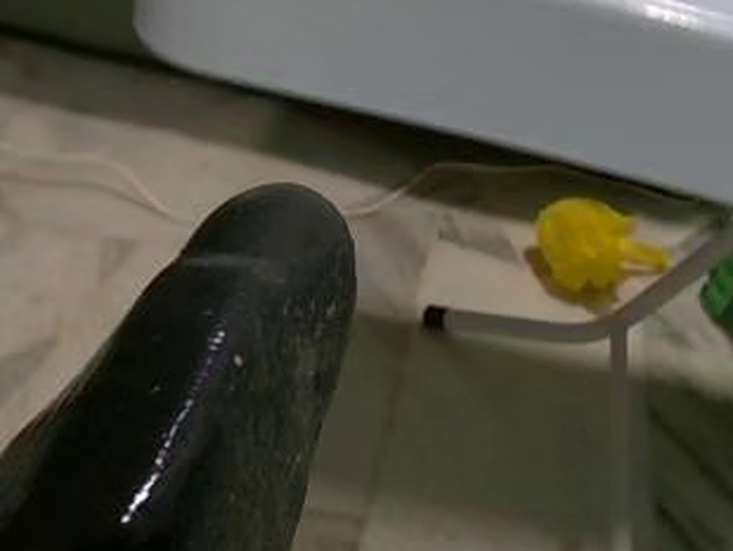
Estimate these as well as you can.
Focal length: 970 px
what is distance of the surface at <438, 79> to the camera Answer: Approximately 21 centimeters.
Between the surface at <102, 381> and the surface at <29, 332>, what's closest to the camera? Answer: The surface at <102, 381> is nearer the lens.
How far would I have to move to get from the surface at <29, 332> to the surface at <336, 318> in a straight line? Answer: About 105 centimeters.
Report the point-to-point distance between the surface at <102, 381> and the surface at <438, 79>. Answer: That's roughly 15 centimeters.
Which of these is closer to the viewer: the surface at <443, 341> or the surface at <497, 530>? Answer: The surface at <497, 530>, by the look of it.
